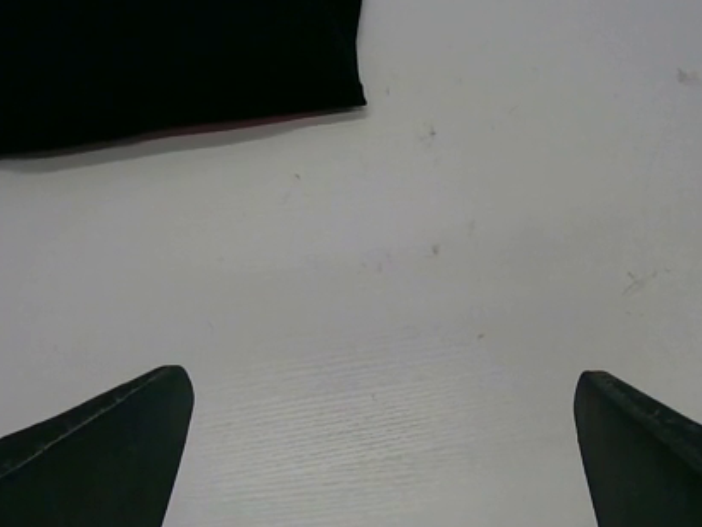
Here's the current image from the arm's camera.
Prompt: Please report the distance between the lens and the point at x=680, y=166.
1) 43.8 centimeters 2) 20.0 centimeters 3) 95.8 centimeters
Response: 1)

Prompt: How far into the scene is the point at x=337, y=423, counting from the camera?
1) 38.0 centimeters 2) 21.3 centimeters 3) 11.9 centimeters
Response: 1)

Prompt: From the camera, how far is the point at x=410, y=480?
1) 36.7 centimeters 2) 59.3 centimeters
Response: 1)

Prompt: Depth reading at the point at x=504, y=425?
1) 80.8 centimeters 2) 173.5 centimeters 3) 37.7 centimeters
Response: 3)

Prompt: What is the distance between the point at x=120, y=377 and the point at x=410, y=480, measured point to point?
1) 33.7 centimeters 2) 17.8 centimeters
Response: 2)

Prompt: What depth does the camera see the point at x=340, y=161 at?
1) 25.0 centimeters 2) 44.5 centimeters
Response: 2)

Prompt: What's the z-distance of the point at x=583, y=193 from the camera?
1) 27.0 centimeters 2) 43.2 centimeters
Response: 2)

